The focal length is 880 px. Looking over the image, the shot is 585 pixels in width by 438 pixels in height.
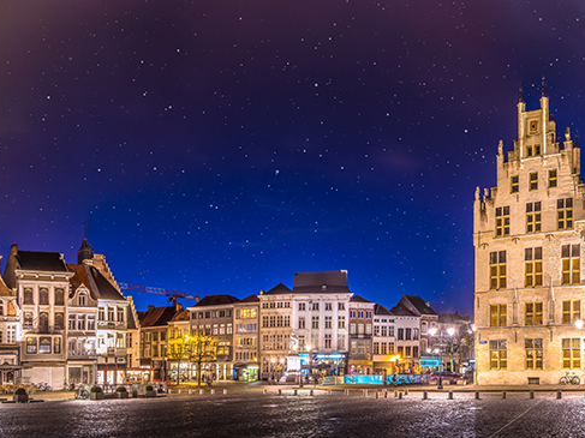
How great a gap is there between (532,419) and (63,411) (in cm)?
2005

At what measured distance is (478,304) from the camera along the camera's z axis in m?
68.0

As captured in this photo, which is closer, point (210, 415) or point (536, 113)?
point (210, 415)

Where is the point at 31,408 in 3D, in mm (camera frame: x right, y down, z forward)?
(-12102, 8813, 41016)

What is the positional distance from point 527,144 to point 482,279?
10.9 metres

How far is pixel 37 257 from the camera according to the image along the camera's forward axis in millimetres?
79457

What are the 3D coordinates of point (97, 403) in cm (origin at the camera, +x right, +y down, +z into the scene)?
(-992, 943, 4500)

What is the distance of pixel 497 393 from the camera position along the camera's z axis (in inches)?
1989

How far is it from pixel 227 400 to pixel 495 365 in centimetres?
2593

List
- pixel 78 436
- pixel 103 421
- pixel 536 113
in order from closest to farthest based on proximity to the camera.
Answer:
1. pixel 78 436
2. pixel 103 421
3. pixel 536 113

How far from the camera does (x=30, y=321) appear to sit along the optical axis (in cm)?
7733

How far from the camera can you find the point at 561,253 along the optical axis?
2486 inches

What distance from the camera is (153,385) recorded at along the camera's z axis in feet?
191

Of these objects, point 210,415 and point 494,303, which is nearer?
point 210,415

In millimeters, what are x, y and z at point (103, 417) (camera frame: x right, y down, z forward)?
(-7077, 7438, 33127)

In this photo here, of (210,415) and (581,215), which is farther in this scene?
(581,215)

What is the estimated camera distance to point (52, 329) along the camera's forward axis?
78004 millimetres

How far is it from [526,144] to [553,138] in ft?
7.59

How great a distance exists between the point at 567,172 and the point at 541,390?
733 inches

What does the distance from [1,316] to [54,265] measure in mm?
6729

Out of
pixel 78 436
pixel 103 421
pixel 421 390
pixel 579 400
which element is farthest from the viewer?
pixel 421 390

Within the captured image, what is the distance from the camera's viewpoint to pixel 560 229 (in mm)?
63455

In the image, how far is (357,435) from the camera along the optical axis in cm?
2433
